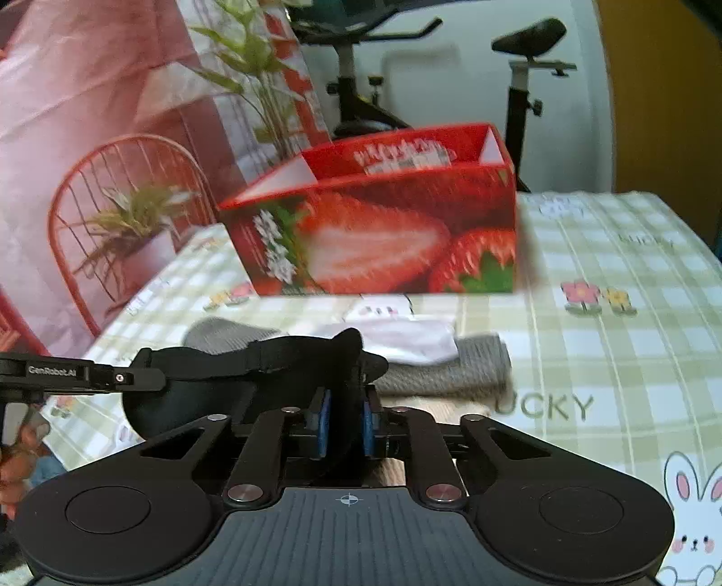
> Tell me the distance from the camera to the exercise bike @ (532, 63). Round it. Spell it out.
Sixty-four centimetres
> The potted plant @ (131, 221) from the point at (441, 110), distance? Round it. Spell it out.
One hundred seventeen centimetres
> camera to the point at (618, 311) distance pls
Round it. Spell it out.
Twenty-four centimetres
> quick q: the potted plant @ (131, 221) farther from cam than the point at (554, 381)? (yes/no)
Yes
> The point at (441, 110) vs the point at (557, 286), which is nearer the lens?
The point at (557, 286)
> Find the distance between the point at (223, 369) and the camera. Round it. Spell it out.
Twenty-one centimetres
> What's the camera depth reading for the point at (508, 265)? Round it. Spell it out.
Twenty-eight centimetres
